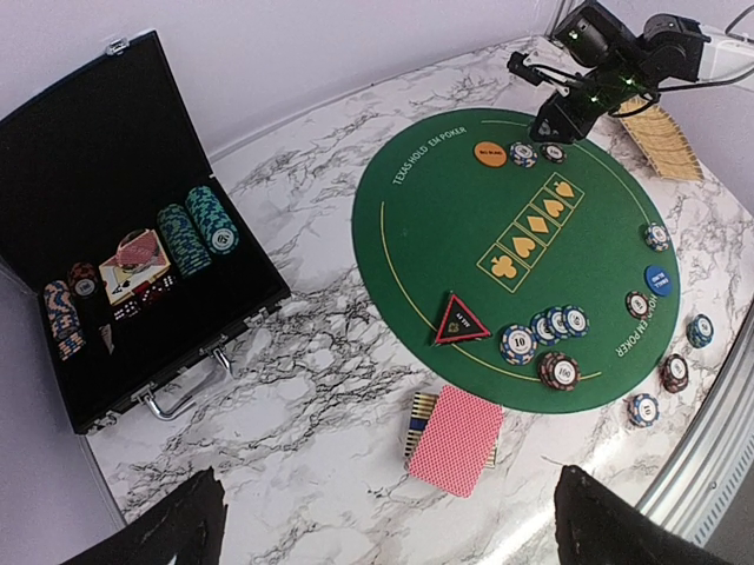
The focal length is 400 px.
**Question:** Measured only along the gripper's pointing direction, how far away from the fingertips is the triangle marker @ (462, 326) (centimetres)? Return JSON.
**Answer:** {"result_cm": 30.5}

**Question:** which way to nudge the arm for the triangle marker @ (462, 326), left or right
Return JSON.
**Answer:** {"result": "right"}

